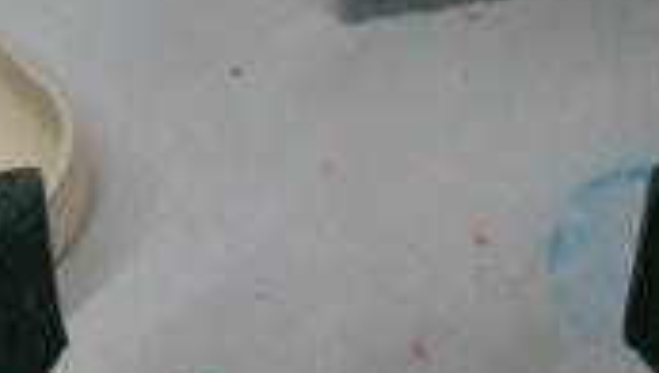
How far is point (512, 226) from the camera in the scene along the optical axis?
7.11 inches

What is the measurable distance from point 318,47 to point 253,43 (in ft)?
0.061

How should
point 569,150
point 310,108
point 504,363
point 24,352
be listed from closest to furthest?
point 24,352, point 504,363, point 569,150, point 310,108

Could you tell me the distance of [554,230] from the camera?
178 mm

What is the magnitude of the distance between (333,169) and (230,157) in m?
0.026

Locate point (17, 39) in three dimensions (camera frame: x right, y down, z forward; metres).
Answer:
(-0.093, -0.044, 0.249)

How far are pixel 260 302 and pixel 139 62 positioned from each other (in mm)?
91

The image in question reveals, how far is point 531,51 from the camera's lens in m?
0.214

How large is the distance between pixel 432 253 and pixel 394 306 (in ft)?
0.050

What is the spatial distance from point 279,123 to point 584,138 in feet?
0.240

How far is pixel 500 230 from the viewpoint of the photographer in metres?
0.180

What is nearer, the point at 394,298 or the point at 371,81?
the point at 394,298

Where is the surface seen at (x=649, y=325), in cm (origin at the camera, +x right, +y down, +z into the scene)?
(4.0, 1.8, 10.5)

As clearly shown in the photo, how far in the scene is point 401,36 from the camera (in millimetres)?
224

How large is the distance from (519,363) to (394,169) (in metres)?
0.057

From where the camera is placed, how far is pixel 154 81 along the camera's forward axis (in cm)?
22.8

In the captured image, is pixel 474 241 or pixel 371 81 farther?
pixel 371 81

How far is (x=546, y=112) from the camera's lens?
0.200 m

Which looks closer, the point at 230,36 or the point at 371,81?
the point at 371,81

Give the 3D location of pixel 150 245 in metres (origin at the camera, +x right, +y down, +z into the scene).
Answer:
(-0.042, 0.014, 0.192)

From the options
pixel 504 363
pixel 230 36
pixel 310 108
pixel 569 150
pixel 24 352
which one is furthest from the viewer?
pixel 230 36

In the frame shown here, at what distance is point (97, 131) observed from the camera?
0.717 feet

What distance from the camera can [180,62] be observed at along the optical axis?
231 millimetres
